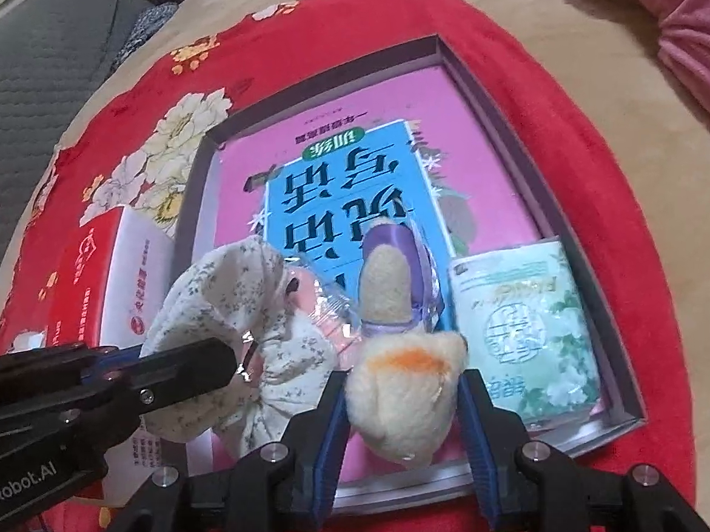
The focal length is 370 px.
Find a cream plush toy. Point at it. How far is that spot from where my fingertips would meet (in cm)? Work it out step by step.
Where the fingertips would meet: at (411, 386), depth: about 12.9 cm
Cream plush toy: at (399, 392), depth: about 10.7 cm
Forward = object depth - fingertip depth = 10.7 - 12.9 = -2.2 cm
Right of the fingertips: about -0.4 cm
Down from the fingertips: about -0.4 cm
Distance = sqrt(forward^2 + right^2 + down^2) = sqrt((-2.2)^2 + (-0.4)^2 + (-0.4)^2) = 2.3 cm
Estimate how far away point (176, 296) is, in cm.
12.5
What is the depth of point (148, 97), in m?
0.455
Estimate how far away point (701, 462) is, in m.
0.121
